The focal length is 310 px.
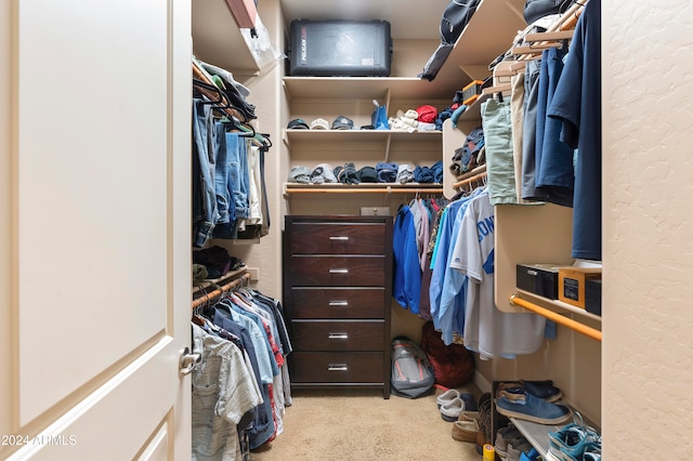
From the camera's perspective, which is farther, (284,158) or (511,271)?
(284,158)

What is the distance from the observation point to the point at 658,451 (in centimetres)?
54

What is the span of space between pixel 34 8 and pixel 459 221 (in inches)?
62.0

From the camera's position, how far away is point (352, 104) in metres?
2.70

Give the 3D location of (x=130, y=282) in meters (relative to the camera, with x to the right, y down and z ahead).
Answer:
(-0.38, 0.09, 0.55)

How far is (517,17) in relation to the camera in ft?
5.31

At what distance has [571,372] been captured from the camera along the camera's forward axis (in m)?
1.45

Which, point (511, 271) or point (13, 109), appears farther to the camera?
point (511, 271)

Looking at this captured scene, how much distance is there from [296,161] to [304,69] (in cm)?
71

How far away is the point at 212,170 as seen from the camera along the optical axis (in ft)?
3.81

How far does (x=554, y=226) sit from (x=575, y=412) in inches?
29.9

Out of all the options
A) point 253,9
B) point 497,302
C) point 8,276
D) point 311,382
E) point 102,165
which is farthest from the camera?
point 311,382

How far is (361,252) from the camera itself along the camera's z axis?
85.3 inches

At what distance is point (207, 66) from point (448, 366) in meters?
2.38

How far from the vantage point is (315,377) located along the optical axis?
2164mm

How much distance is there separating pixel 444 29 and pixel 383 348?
2060mm

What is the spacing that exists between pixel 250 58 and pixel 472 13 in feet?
4.26

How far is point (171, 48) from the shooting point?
0.70 metres

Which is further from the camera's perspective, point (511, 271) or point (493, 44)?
point (493, 44)

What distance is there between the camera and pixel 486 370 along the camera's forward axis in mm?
2250

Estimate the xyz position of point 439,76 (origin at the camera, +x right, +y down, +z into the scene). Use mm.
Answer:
(664, -1107, 2260)

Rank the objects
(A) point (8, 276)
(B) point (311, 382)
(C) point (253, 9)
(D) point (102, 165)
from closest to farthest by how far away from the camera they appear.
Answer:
(A) point (8, 276)
(D) point (102, 165)
(C) point (253, 9)
(B) point (311, 382)

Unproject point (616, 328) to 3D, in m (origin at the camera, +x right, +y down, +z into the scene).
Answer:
(0.54, 0.20, 0.63)
